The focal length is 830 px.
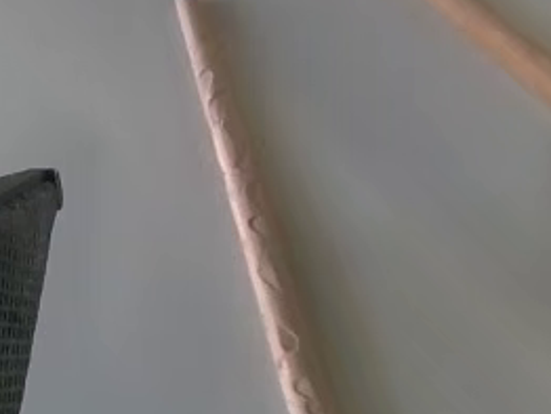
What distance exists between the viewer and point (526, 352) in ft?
0.411

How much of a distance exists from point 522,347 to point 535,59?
0.153ft

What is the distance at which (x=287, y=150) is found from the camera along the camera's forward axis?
137 millimetres

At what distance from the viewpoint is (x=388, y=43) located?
141 millimetres

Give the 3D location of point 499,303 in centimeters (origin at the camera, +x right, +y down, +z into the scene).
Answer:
(3.4, 1.5, 12.8)

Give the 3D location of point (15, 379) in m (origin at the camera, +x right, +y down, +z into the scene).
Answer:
(-0.027, 0.018, 0.087)

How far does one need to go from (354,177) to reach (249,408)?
3.9 cm

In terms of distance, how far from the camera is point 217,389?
0.125 metres

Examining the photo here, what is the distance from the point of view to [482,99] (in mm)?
137

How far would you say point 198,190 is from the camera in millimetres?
135

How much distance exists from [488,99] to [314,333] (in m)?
0.048

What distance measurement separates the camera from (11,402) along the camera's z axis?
8.6 centimetres

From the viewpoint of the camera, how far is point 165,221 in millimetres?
133

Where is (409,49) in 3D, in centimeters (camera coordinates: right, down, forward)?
(2.3, -2.7, 14.1)

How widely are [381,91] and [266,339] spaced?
4.5 cm

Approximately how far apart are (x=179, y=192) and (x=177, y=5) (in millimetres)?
35

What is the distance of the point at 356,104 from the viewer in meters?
0.139

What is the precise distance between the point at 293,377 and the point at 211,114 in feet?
0.145
